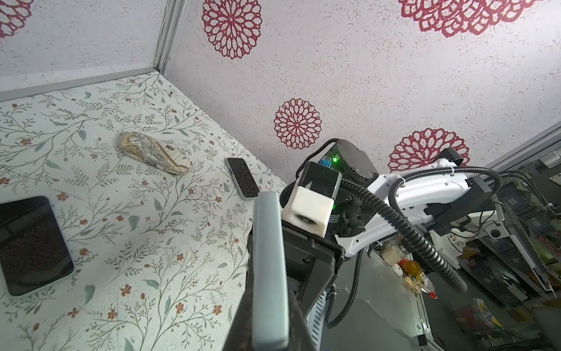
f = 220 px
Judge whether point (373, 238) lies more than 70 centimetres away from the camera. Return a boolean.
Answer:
false
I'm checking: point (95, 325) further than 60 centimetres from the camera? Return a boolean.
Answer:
false
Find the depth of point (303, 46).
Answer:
66.6 centimetres
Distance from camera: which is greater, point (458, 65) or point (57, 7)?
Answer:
point (458, 65)
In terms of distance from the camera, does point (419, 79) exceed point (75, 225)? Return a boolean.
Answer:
true
